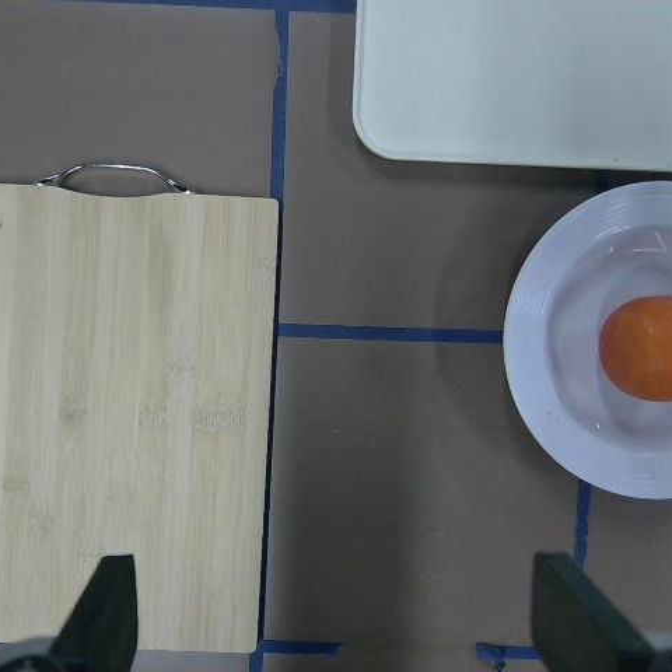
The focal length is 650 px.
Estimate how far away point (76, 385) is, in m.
0.461
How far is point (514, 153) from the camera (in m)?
0.476
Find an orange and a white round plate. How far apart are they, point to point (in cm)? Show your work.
Orange: at (658, 342), depth: about 41.7 cm
White round plate: at (643, 238), depth: about 46.0 cm
Difference in the image plane: about 7.5 cm
Depth difference = 46.0 - 41.7 = 4.3 cm
Straight-line distance = sqrt(difference in the image plane^2 + depth difference^2) = sqrt(7.5^2 + 4.3^2) = 8.6 cm
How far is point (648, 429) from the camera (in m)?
0.474
